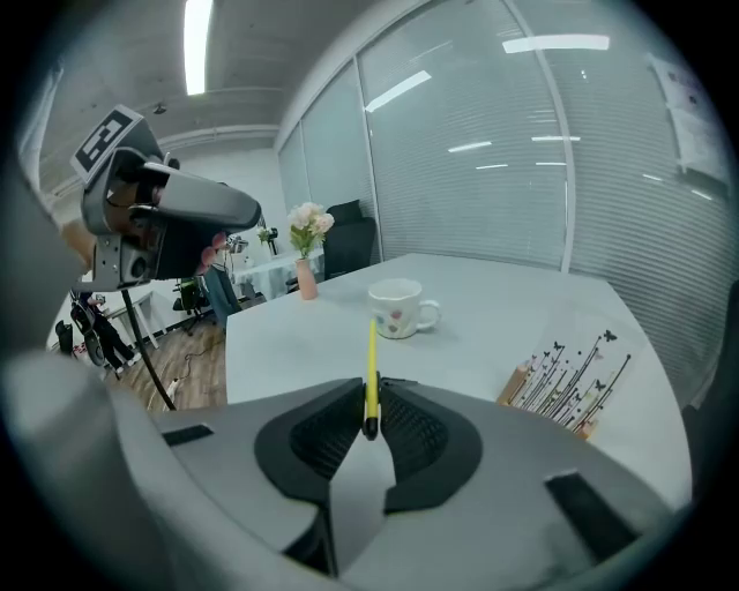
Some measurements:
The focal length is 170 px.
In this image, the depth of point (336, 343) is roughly 33.4 cm.
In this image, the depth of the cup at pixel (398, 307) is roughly 28.7 cm.
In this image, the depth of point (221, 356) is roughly 147.3 cm.
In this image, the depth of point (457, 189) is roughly 73.8 cm.
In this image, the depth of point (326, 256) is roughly 147.8 cm.
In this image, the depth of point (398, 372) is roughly 24.9 cm.
